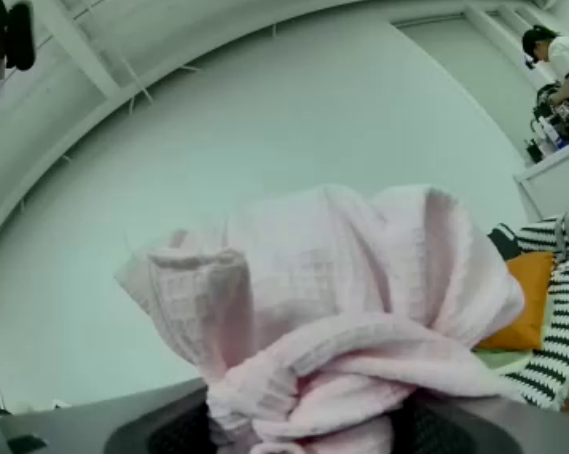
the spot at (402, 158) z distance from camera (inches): 47.6
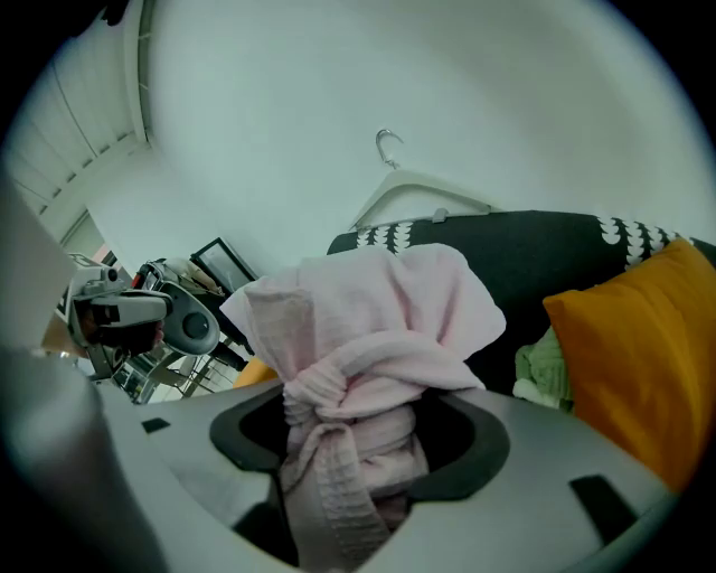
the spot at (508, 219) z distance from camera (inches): 9.2
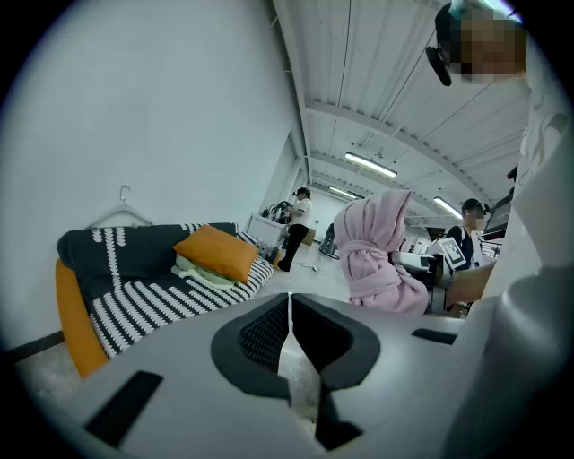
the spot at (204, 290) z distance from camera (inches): 27.3
